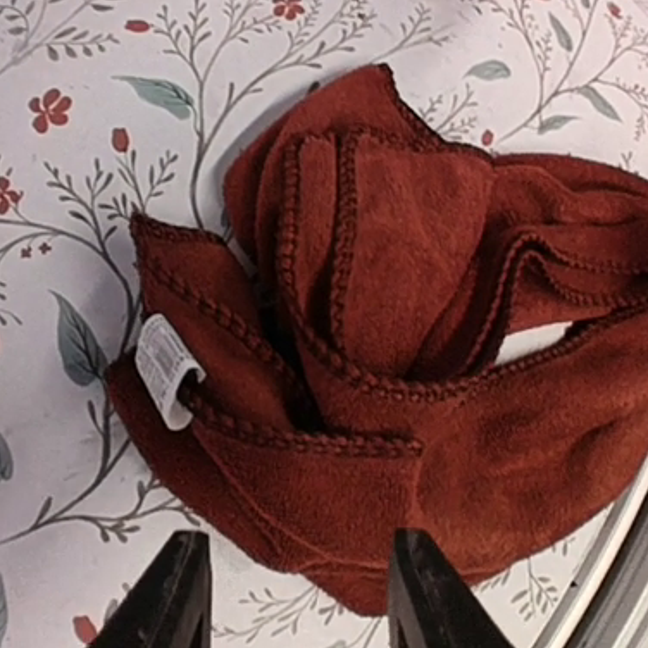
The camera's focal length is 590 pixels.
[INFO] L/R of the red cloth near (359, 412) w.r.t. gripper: right
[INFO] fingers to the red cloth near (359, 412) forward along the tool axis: 5 cm
